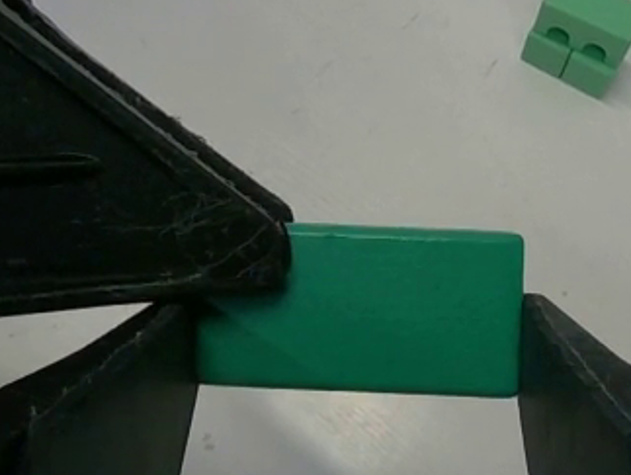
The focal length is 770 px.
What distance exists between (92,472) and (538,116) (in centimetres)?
44.1

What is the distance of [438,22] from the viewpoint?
51.9 centimetres

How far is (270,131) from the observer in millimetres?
499

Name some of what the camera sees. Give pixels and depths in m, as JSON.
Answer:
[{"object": "table", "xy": [331, 4], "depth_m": 0.529}, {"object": "notched green cube", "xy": [587, 32], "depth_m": 0.450}, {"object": "flat green block", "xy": [366, 311], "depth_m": 0.139}]

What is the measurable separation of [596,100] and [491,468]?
0.25m

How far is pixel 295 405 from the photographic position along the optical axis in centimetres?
44.0

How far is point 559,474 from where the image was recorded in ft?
0.35

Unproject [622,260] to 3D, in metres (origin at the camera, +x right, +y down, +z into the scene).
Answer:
(0.188, 0.014, 0.454)

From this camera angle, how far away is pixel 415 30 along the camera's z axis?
0.52 meters

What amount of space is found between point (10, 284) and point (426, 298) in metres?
0.07

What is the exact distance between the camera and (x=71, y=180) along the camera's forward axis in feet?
0.43

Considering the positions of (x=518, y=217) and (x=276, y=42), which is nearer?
(x=518, y=217)

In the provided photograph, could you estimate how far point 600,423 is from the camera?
0.09m

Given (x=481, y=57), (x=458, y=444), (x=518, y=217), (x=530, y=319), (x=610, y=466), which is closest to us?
(x=610, y=466)

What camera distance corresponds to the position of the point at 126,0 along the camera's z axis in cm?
54.0

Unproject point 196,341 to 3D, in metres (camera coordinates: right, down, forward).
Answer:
(-0.021, 0.019, 0.144)

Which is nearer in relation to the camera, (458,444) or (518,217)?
(458,444)

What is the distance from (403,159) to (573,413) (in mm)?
396
